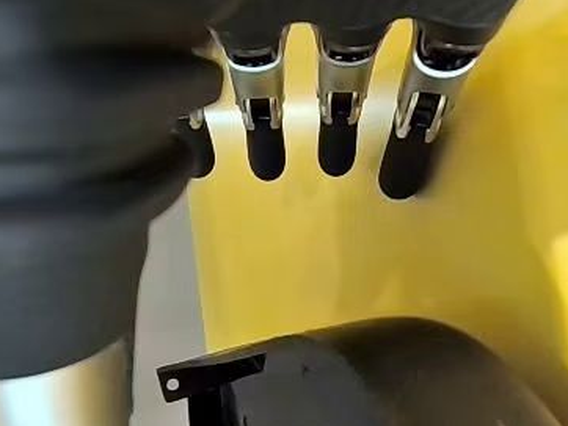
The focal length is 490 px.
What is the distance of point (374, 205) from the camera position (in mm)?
176

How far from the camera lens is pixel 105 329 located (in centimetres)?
6.8

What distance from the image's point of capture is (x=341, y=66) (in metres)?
0.122

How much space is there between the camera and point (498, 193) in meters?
0.131

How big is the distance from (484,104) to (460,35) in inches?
1.59

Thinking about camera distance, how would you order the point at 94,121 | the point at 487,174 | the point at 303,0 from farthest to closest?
1. the point at 487,174
2. the point at 303,0
3. the point at 94,121

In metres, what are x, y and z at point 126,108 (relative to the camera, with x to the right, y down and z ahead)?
(-0.016, -0.011, 0.051)

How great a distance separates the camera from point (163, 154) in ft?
0.197

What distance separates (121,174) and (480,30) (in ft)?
0.244

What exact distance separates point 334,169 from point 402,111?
41mm

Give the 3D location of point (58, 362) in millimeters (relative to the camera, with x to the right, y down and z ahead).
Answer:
(-30, 20, 66)

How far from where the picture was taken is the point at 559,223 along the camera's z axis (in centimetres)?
11.8

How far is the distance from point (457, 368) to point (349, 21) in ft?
0.247

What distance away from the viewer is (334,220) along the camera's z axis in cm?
19.5

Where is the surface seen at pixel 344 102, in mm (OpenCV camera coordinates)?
(16, -30, 136)

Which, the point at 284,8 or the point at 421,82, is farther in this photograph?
the point at 421,82

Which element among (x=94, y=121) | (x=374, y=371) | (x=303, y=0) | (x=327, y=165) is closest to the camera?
(x=94, y=121)

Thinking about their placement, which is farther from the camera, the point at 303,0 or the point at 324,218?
the point at 324,218

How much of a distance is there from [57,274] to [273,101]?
9.7 cm

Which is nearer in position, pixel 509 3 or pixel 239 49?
pixel 509 3

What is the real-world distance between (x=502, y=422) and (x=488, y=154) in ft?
0.225

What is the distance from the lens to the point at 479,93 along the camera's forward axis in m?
0.135

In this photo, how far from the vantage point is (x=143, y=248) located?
0.065 meters
